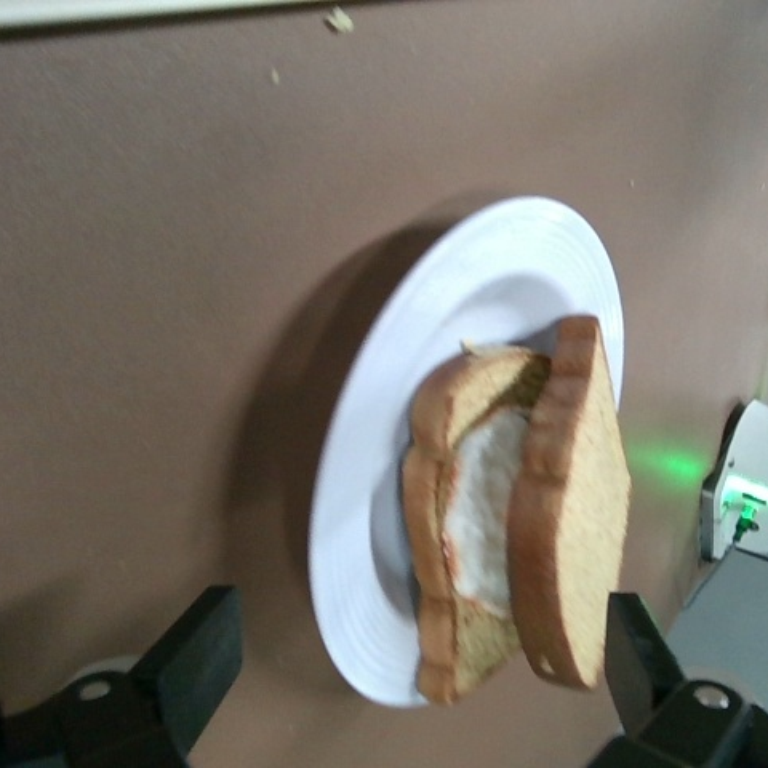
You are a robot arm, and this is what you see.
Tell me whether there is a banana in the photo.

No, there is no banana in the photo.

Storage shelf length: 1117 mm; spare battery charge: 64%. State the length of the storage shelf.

1117 mm

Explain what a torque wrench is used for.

A torque wrench is used to tighten a bolt or nut to a specific torque.

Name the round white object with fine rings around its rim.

It is a plate.

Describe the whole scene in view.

A white plate holding food with slices of bread and a pale white filling sits on a brown surface. Two black gripper fingers reach in from the bottom corners. At the right edge is a white device with a glowing green light and a cable plugged in.

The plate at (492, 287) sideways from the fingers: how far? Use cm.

2.1 cm right

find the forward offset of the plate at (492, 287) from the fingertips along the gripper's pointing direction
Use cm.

9.5 cm

